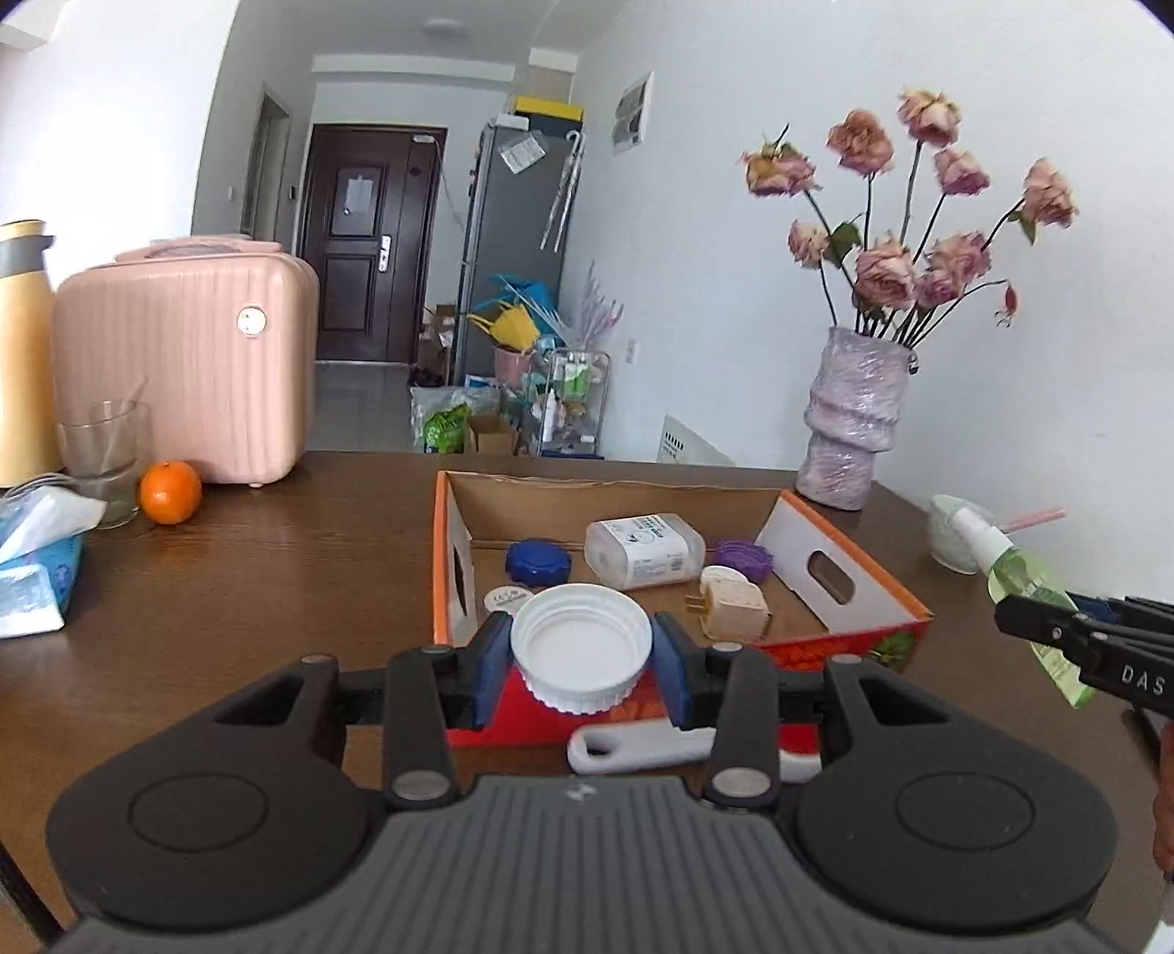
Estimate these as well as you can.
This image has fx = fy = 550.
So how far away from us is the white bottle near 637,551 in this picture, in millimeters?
420 millimeters.
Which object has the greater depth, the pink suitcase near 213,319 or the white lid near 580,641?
The pink suitcase.
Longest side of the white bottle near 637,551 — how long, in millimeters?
99 millimeters.
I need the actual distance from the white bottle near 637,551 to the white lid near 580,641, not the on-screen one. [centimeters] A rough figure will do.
29 centimeters.
